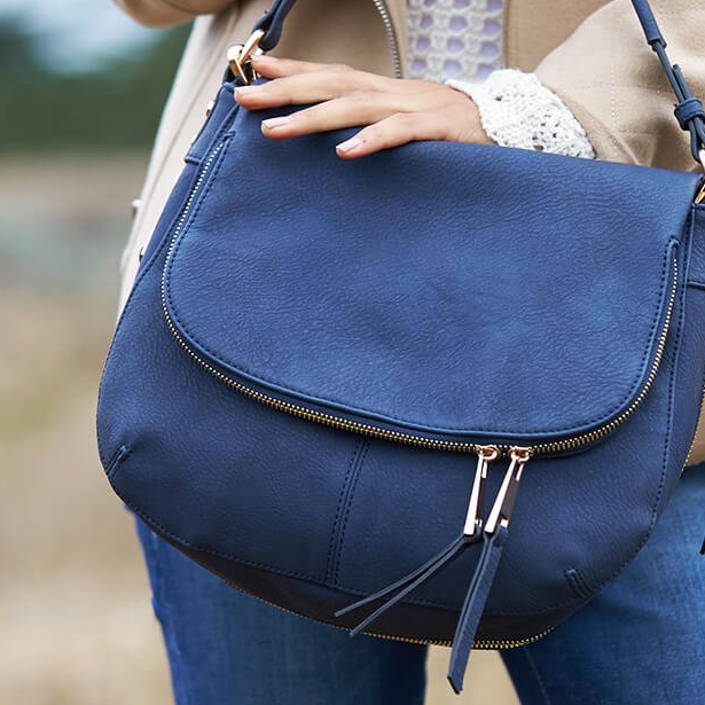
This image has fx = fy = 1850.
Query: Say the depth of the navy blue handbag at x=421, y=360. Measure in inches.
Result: 39.1 in
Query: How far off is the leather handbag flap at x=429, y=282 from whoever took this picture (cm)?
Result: 100.9 cm
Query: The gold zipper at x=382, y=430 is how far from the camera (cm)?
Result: 97.9 cm
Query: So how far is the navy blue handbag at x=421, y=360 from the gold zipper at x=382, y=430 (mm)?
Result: 44 mm
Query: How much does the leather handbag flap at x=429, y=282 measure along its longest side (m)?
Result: 0.273 m
